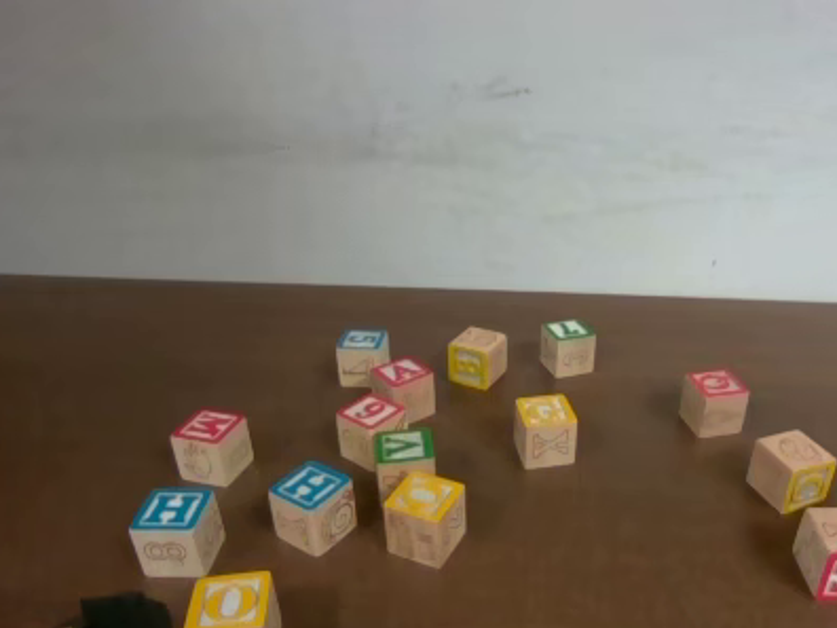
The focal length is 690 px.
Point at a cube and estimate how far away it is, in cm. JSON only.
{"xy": [178, 519], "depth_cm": 31.4}
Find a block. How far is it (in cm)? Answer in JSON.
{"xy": [235, 605], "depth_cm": 27.2}
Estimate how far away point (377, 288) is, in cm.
63.2
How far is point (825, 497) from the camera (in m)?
0.375
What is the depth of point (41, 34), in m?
0.543
